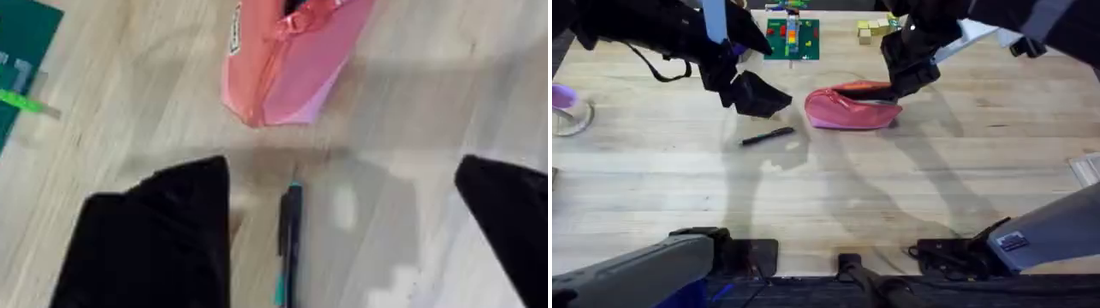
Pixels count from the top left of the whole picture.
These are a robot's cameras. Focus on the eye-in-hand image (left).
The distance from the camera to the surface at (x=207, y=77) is 41.6 centimetres.
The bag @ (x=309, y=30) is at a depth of 32.5 centimetres.
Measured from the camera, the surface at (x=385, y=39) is 42.7 centimetres away.
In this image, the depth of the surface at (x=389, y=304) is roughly 40.6 centimetres.
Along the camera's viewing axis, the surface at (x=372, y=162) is 41.6 centimetres out.
